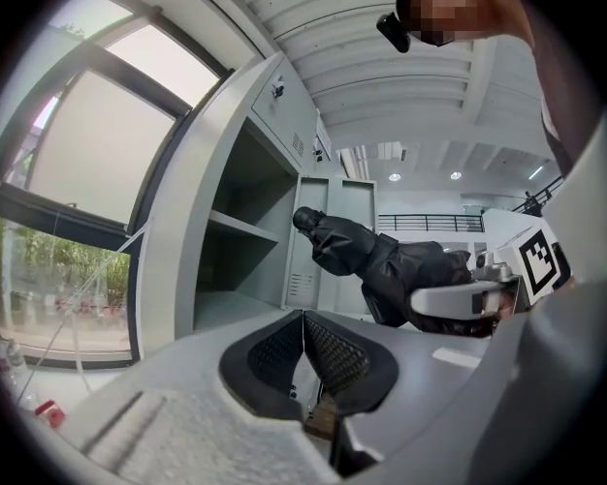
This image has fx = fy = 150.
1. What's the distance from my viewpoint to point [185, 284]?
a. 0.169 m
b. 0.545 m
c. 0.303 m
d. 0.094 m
a
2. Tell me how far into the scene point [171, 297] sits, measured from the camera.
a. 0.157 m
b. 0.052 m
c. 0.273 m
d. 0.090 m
a
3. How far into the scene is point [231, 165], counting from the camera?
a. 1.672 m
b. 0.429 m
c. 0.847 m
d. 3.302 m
b
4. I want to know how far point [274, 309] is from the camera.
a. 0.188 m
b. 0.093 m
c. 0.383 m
c
